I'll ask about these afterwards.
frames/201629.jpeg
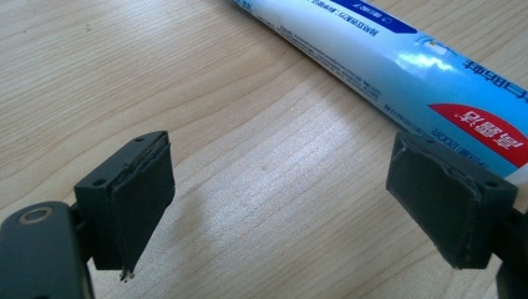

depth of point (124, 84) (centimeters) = 14.6
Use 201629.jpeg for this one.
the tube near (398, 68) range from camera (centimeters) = 11.7
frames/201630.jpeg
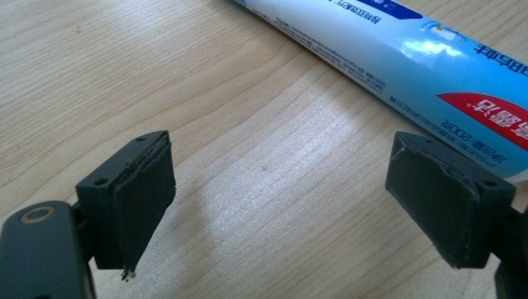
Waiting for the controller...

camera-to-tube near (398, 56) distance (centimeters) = 11.0
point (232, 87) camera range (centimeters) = 14.0
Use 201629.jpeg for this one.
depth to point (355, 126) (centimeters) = 13.8
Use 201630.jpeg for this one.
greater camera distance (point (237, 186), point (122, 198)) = point (237, 186)
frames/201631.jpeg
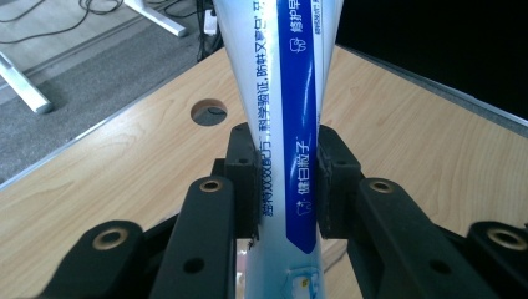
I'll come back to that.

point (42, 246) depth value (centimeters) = 25.8
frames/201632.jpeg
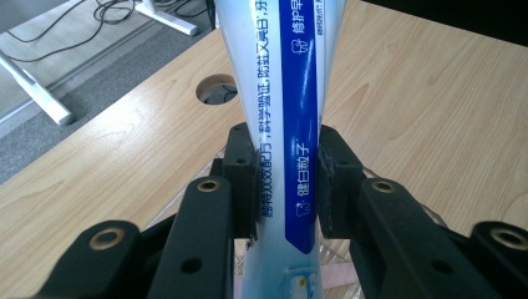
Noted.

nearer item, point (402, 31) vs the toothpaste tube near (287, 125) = toothpaste tube near (287, 125)
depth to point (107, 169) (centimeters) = 25.4
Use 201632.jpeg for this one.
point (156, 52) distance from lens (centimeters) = 131.9
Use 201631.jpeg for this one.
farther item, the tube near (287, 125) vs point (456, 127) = point (456, 127)
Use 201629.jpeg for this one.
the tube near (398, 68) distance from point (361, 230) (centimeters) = 7.2
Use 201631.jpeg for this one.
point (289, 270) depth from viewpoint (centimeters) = 8.3
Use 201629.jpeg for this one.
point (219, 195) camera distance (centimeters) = 12.1
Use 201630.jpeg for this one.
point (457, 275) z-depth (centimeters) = 10.2
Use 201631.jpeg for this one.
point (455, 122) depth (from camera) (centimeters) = 37.2
